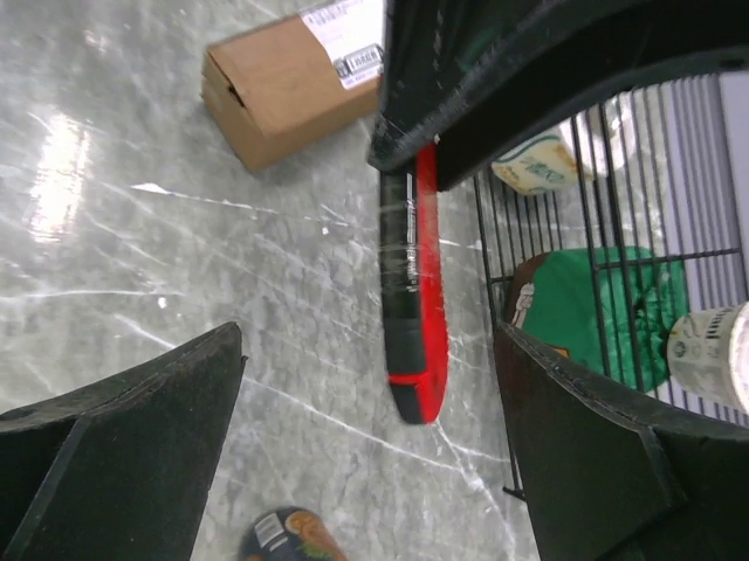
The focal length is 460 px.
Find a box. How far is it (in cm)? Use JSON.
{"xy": [287, 82], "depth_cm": 31.6}
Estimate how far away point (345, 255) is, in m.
0.408
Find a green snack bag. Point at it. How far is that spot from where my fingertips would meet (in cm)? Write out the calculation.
Where the fingertips would meet: pixel (366, 335), depth: about 14.9 cm
Green snack bag: pixel (552, 295), depth: about 40.3 cm
Ahead = object depth - fingertip depth = 40.3 - 14.9 = 25.4 cm
Right of the fingertips: about 15.4 cm
Down from the fingertips: about -0.3 cm
Total distance = sqrt(ahead^2 + right^2 + down^2) = sqrt(25.4^2 + 15.4^2 + (-0.3)^2) = 29.7 cm
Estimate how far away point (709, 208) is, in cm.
54.7
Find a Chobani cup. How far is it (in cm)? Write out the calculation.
Location: (708, 341)
Opposite edges: (708, 311), (708, 397)
Size in the image = 397 - 311 = 86 px
Real size: about 6.4 cm
Depth = focal length * real size / size in the image = 460 * 6.4 / 86 = 34.2 cm
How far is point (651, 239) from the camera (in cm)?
55.6
